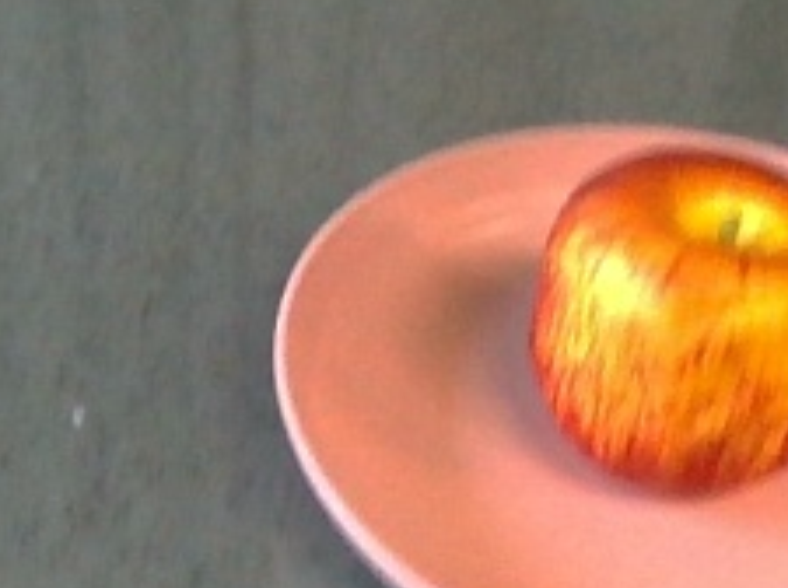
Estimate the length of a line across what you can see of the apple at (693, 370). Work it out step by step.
Physical span ≈ 7.1 cm
Opposite edges: (679, 487), (720, 160)
Apparent span = √((720 - 679)² + (487 - 160)²) = 330 px
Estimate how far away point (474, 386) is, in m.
0.339
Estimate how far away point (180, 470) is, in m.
0.320
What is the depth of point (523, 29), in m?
0.491
